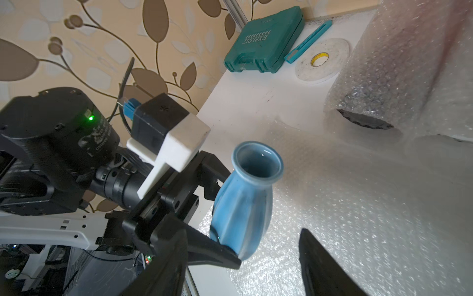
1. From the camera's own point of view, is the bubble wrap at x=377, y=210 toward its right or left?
right
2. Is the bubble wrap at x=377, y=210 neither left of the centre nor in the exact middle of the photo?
yes
